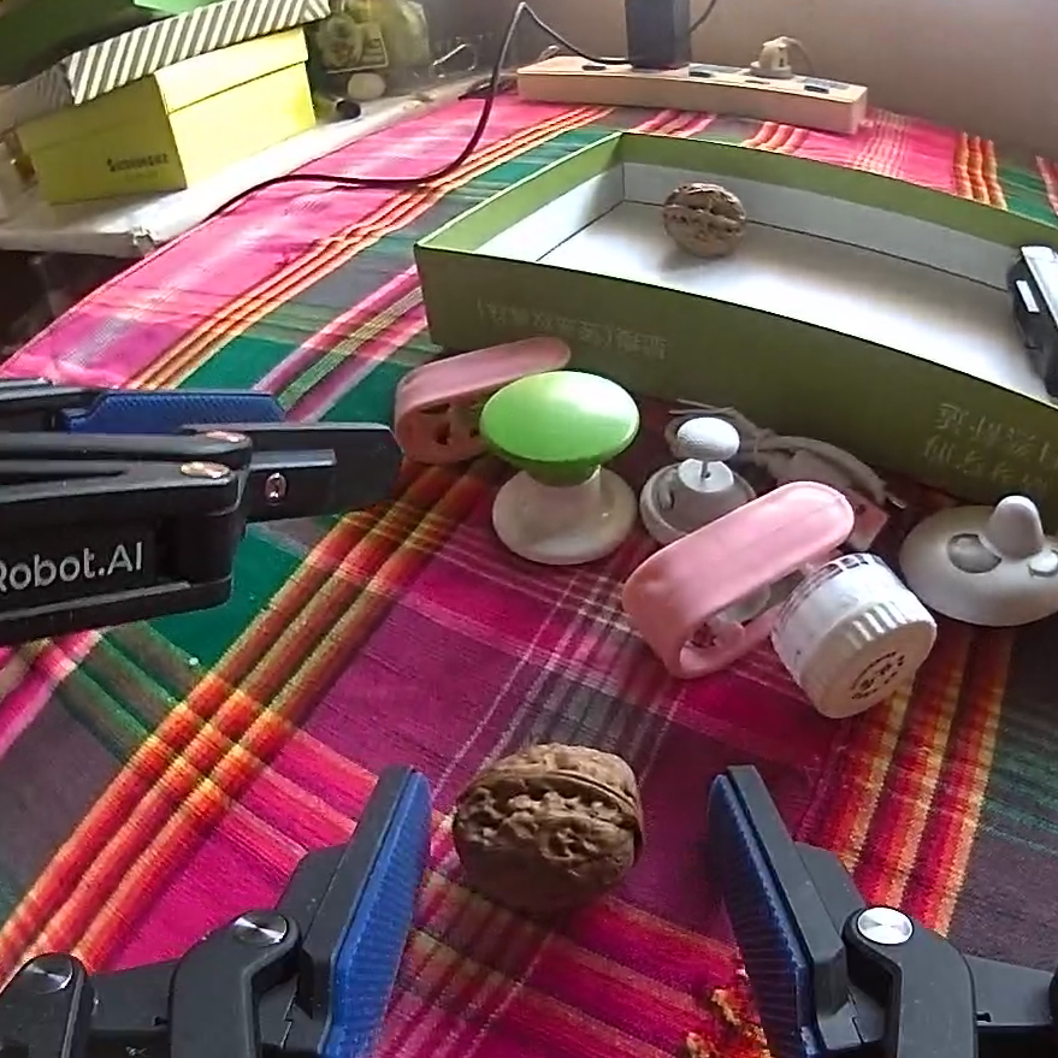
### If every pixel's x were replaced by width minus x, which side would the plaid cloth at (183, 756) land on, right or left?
right

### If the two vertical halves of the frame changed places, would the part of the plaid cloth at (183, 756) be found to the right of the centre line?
yes

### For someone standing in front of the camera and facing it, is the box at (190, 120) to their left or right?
right

